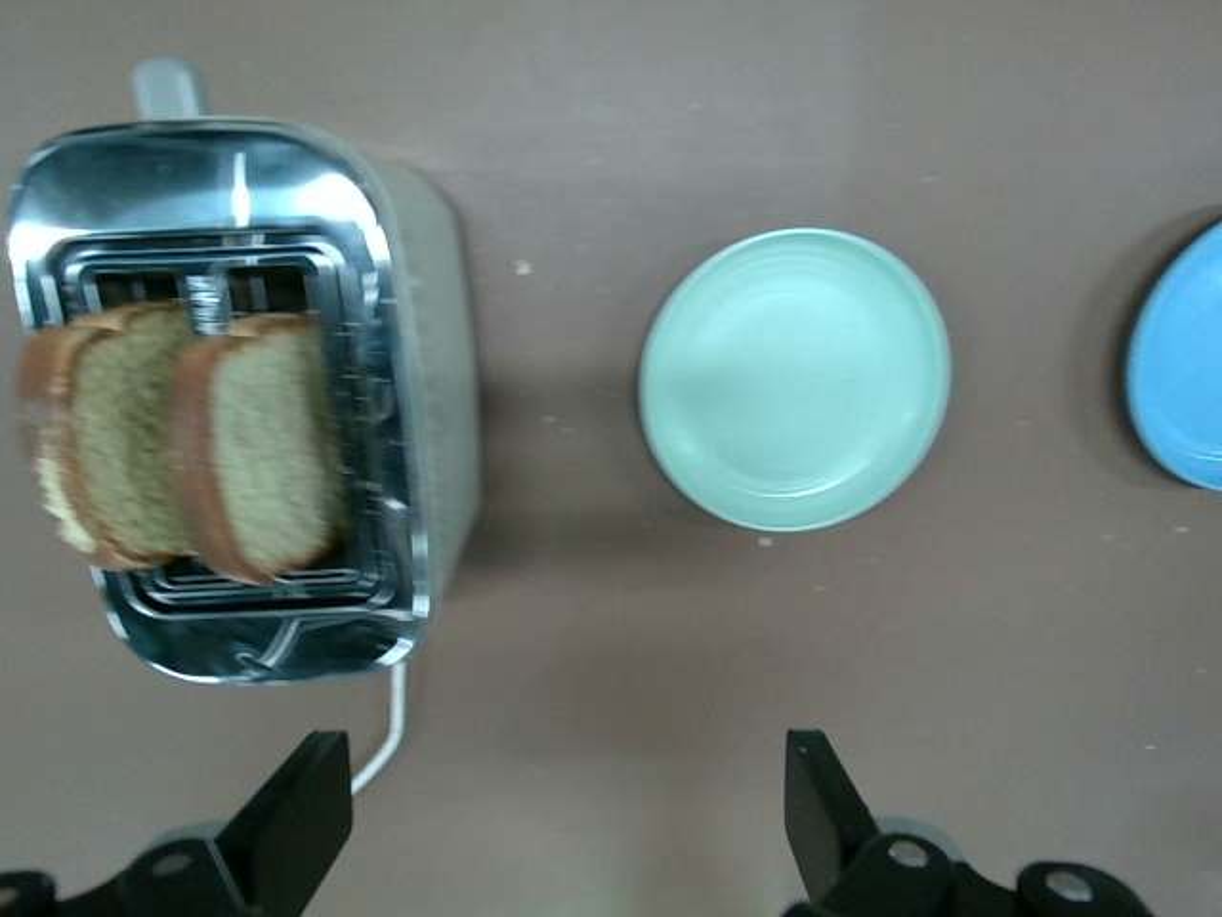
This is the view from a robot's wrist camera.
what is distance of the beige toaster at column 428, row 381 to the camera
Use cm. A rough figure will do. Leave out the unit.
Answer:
35
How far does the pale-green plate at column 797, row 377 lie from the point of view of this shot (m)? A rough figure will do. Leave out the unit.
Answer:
0.50
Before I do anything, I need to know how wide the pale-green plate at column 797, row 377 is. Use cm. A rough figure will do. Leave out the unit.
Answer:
20
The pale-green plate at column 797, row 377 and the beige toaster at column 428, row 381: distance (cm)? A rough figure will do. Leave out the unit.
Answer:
26
